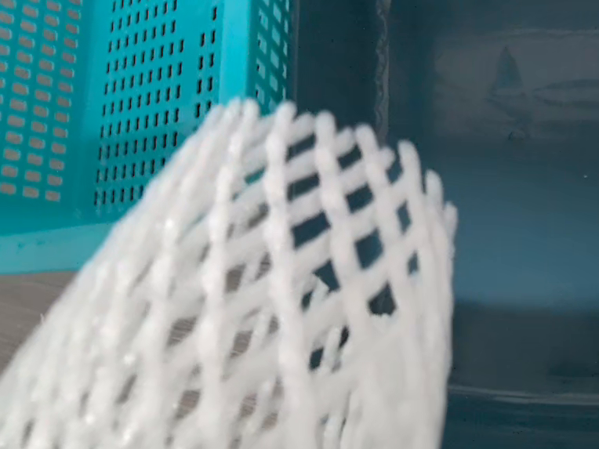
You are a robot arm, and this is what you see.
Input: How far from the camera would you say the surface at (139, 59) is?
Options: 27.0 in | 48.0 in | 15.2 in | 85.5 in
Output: 15.2 in
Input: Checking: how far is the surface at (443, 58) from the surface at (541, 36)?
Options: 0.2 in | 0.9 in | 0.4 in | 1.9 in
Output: 1.9 in
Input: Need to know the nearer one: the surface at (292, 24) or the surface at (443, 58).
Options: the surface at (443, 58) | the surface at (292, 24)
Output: the surface at (292, 24)
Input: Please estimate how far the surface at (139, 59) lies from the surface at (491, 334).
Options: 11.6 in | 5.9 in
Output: 11.6 in
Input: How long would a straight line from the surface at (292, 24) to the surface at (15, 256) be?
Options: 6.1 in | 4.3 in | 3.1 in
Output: 6.1 in
